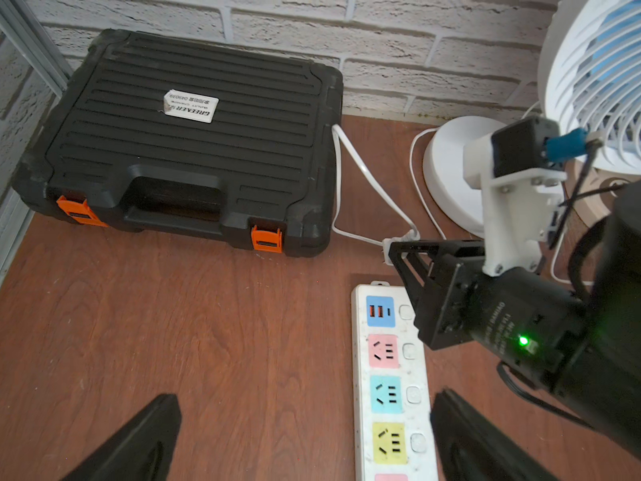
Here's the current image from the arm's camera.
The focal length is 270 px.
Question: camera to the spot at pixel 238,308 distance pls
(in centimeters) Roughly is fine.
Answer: 33cm

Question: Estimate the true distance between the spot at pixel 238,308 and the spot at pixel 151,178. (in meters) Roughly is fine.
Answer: 0.18m

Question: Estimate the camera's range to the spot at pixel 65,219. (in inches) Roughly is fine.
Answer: 13in

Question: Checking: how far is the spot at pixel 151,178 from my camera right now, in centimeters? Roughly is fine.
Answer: 30cm

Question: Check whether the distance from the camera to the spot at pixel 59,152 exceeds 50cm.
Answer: no

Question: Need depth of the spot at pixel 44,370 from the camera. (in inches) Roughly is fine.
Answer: 11in

